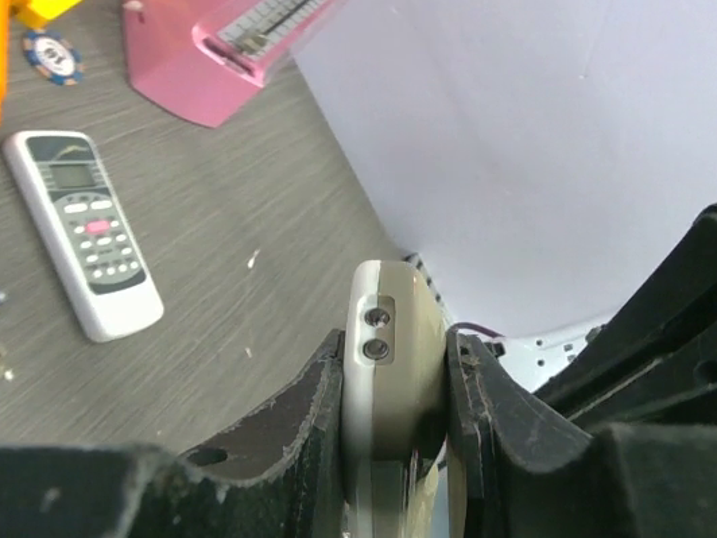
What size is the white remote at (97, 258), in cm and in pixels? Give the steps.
Real span ≈ 13.4 cm
Edge pixels: (41, 131), (130, 333)
Apparent span = √((130 - 41)² + (333 - 131)²) = 221 px
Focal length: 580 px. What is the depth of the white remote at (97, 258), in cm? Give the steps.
Depth = focal length × real span / apparent span = 580 × 13.4 / 221 = 35.2 cm
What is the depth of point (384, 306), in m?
0.123
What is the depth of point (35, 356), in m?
0.318
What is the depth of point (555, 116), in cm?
72.6
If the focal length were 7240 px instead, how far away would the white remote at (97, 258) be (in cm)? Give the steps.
Depth = focal length × real span / apparent span = 7240 × 13.4 / 221 = 439.0 cm
